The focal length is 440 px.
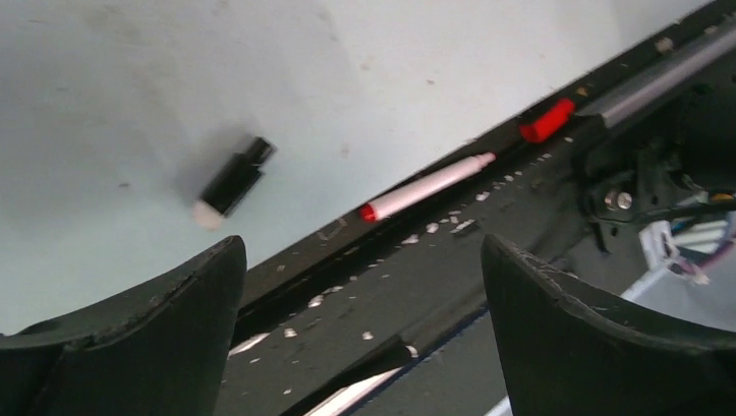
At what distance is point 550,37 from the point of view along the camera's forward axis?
0.232m

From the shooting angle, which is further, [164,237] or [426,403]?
[426,403]

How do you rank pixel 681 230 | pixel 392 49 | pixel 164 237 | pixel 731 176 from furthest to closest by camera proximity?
pixel 681 230, pixel 731 176, pixel 392 49, pixel 164 237

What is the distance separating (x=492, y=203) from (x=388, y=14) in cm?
10.8

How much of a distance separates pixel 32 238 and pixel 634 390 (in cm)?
17.8

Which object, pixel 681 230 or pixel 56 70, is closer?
pixel 56 70

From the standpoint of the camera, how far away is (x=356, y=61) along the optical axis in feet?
0.619

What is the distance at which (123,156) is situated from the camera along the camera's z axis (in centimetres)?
15.8

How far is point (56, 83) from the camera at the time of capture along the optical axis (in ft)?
0.477

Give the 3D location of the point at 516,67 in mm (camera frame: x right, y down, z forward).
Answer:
(78, -74, 226)

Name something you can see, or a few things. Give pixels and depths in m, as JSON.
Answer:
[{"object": "red cap", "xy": [547, 120], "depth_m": 0.247}]

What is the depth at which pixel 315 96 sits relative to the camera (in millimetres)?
183

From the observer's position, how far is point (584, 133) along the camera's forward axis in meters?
0.250

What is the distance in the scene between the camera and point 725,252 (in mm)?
326

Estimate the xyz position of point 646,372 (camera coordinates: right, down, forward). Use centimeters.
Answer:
(3.9, 2.3, 6.2)

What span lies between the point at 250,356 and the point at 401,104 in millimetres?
130

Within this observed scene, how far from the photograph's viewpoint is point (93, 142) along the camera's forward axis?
153mm

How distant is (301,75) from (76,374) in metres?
0.141
